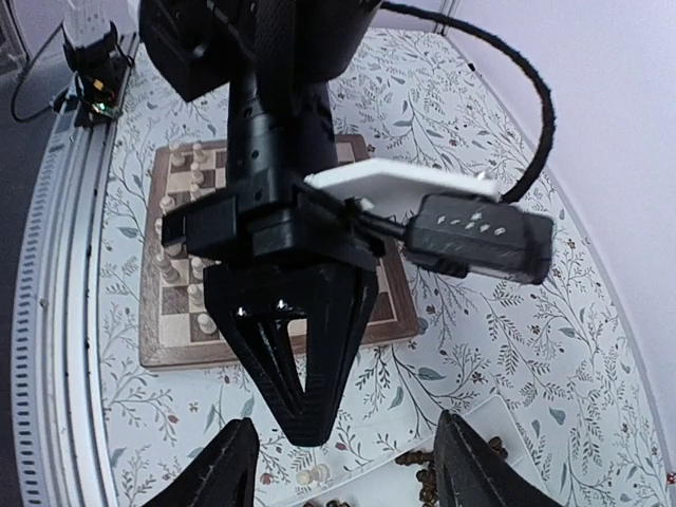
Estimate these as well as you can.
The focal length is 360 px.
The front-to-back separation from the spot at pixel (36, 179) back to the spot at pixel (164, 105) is 0.103 meters.
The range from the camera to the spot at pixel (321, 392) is 0.135 meters.
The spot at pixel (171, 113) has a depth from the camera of 0.495 meters.
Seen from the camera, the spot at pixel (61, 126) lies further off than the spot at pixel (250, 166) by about 0.303 meters.
